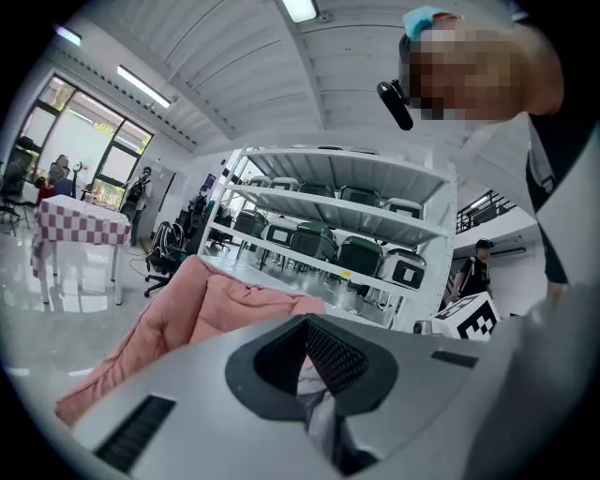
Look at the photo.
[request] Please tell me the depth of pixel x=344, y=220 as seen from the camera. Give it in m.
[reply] 1.240 meters.
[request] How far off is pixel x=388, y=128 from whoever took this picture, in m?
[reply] 1.315 meters.
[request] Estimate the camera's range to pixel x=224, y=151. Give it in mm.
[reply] 2581 millimeters.
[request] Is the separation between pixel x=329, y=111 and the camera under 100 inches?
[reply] Yes.
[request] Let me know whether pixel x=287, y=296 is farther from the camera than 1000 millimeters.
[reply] No.
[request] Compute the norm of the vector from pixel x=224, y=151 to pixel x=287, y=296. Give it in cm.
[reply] 342.0 centimeters.
